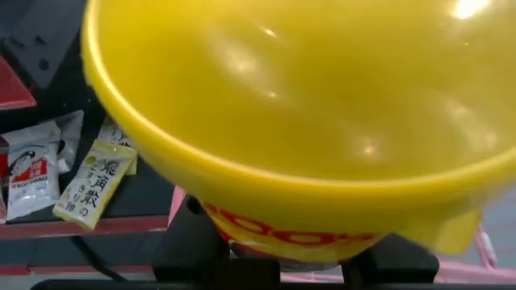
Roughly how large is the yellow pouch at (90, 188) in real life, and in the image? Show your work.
Physical size ≈ 18.3 cm
Edges: (72, 220), (117, 145)
Apparent size = √((117 - 72)² + (220 - 145)²) = 87 px
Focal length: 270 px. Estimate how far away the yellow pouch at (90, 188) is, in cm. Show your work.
Depth = focal length · physical size / apparent size = 270 · 18.3 / 87 = 56.8 cm
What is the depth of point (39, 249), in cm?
99.8
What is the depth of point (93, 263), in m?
0.94
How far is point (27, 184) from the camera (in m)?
0.62
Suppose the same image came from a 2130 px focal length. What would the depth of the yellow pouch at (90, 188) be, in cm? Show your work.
Depth = focal length · physical size / apparent size = 2130 · 18.3 / 87 = 448.0 cm
